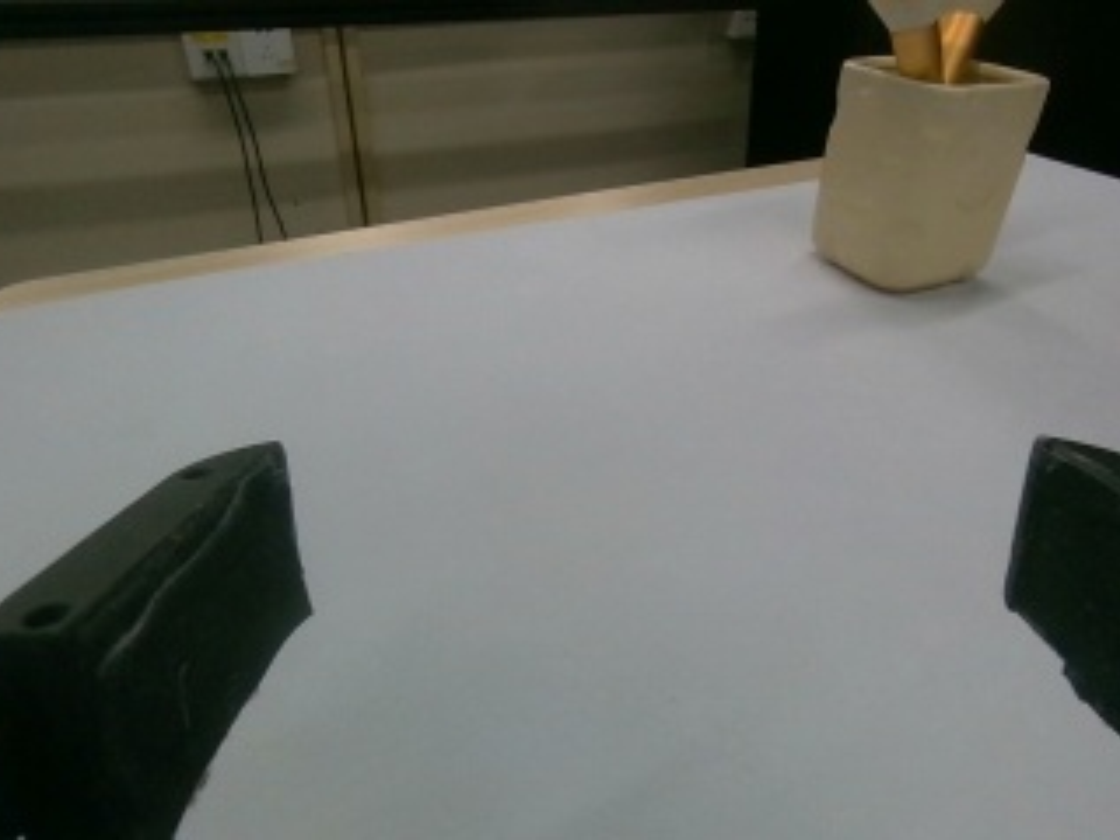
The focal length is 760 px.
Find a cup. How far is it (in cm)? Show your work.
Pixel: (925, 166)
Edge pixels: (899, 289), (943, 84)
Apparent size = √((943 − 899)² + (289 − 84)²) = 210 px
Actual size ≈ 10.3 cm
Distance from the camera = focal length × actual size ÷ apparent size = 760 × 10.3 ÷ 210 = 37.3 cm
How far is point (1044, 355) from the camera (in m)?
0.366
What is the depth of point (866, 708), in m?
0.204
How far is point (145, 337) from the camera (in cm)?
36.3
